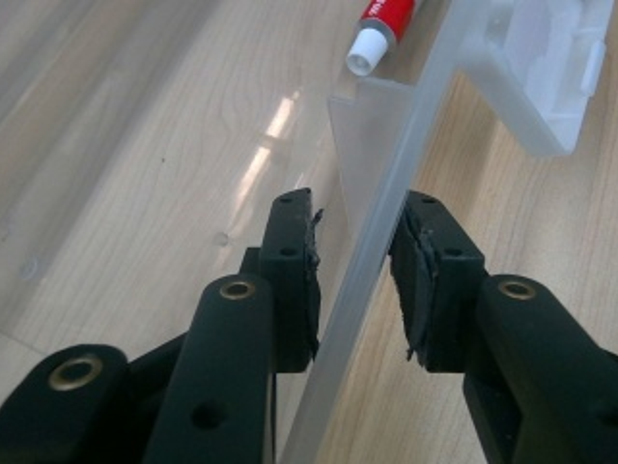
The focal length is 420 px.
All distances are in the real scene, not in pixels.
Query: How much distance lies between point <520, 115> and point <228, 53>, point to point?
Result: The Euclidean distance from point <520, 115> to point <228, 53> measures 6.3 inches.
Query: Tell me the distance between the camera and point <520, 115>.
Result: Point <520, 115> appears at a camera distance of 4.4 inches.
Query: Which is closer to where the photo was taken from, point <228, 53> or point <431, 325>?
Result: In this photo, of point <228, 53> and point <431, 325>, the one closer to the camera is point <431, 325>.
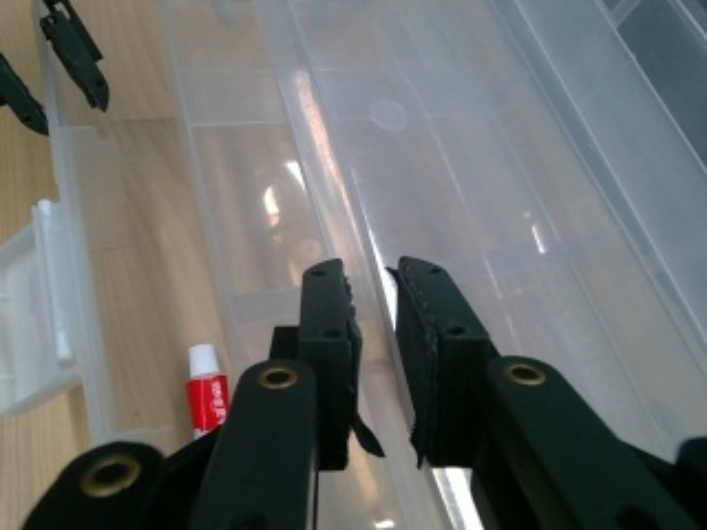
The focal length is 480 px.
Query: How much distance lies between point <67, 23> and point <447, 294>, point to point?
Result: The Euclidean distance from point <67, 23> to point <447, 294> measures 7.9 inches.
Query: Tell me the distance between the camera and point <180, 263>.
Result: Point <180, 263> appears at a camera distance of 11.0 inches.
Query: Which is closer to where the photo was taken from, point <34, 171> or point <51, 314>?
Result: In this photo, of point <34, 171> and point <51, 314>, the one closer to the camera is point <51, 314>.
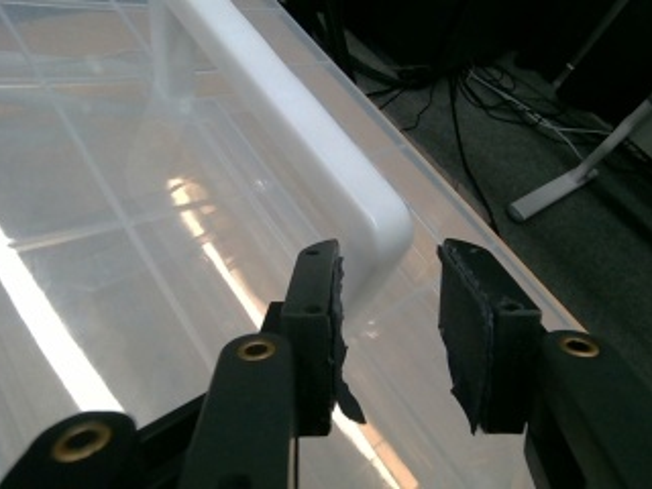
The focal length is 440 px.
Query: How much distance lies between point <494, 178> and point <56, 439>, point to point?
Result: The Euclidean distance from point <494, 178> to point <56, 439> measures 62.0 inches.
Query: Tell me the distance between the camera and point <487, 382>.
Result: Point <487, 382> appears at a camera distance of 2.9 inches.
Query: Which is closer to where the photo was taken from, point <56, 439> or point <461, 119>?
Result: In this photo, of point <56, 439> and point <461, 119>, the one closer to the camera is point <56, 439>.
